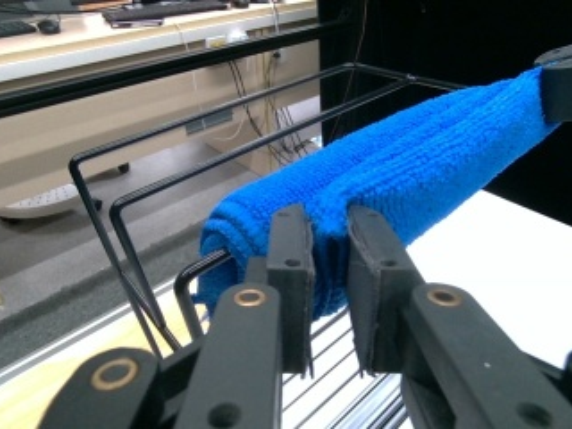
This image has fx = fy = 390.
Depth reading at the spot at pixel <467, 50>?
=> 126.2cm
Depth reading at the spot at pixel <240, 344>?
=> 5.6cm
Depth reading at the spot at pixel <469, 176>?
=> 13.7cm
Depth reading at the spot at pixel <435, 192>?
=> 11.9cm
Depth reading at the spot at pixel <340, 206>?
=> 9.9cm
